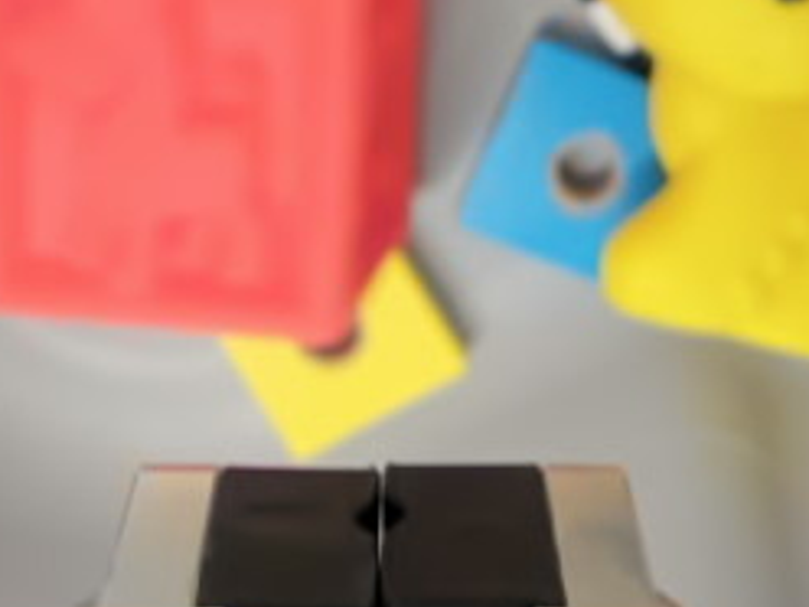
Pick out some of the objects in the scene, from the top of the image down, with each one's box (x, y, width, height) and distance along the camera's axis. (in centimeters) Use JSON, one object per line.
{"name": "blue square block", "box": [463, 36, 202, 245], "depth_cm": 27.9}
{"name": "yellow square block", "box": [225, 251, 241, 209], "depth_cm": 28.8}

